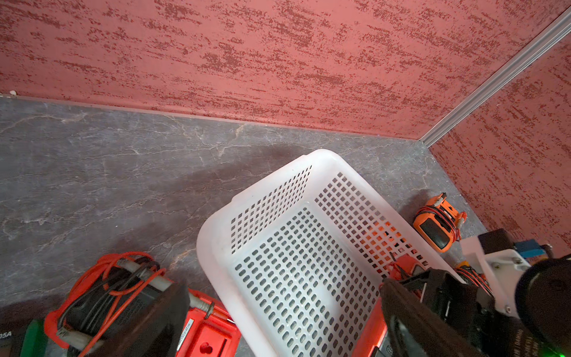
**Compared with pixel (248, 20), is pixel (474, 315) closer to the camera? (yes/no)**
Yes

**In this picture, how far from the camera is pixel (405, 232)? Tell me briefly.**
The range from the camera to pixel (405, 232) is 12.1 inches.

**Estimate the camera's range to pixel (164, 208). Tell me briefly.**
Measured from the camera, pixel (164, 208) is 12.0 inches away.

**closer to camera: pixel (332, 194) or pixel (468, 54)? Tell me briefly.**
For pixel (332, 194) versus pixel (468, 54), closer to the camera is pixel (332, 194).

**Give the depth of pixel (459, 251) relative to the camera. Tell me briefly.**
In camera coordinates, pixel (459, 251) has a depth of 19.2 inches.

